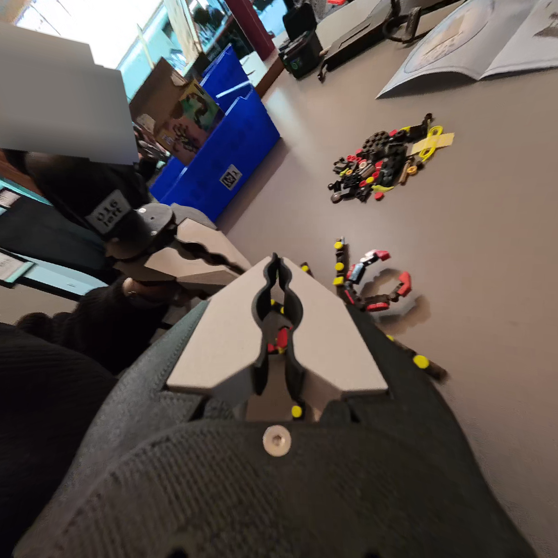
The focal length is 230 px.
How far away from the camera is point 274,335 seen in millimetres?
247

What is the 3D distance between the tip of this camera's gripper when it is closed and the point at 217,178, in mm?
364

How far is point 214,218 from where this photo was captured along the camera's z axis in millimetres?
486

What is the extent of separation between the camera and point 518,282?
0.143 meters

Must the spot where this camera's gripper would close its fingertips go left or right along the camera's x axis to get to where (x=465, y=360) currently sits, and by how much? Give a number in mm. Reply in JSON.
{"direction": "right", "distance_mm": 113}

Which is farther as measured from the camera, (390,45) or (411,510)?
(390,45)

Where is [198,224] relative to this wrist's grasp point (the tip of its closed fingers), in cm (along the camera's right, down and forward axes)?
(-7.7, -3.8, 7.2)

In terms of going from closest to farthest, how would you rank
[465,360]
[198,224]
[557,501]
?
[557,501] < [465,360] < [198,224]

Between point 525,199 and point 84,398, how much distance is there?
40.4 centimetres

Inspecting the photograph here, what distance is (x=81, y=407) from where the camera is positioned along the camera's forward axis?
220mm

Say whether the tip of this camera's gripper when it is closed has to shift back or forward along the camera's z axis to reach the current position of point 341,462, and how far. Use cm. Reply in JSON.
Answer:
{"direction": "back", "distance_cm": 10.6}

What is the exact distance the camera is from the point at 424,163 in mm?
227

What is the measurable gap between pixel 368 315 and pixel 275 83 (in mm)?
763

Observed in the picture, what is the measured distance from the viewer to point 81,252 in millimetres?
1052

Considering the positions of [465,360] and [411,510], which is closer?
[411,510]

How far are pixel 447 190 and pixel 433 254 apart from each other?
63 mm

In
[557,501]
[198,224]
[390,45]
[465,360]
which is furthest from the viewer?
[390,45]

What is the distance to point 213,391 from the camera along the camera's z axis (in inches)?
2.50

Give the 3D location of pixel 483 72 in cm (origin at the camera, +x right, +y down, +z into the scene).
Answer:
(20.0, -20.2, 22.9)

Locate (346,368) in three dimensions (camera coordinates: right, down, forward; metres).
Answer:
(0.020, 0.026, 0.069)

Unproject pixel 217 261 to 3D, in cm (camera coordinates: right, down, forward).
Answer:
(-5.7, -1.6, 21.6)

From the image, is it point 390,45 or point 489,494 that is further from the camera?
point 390,45

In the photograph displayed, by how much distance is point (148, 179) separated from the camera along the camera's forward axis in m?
0.936

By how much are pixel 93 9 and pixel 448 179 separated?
7060 mm

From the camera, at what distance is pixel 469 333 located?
147mm

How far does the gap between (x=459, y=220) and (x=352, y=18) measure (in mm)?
638

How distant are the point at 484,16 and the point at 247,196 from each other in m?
0.358
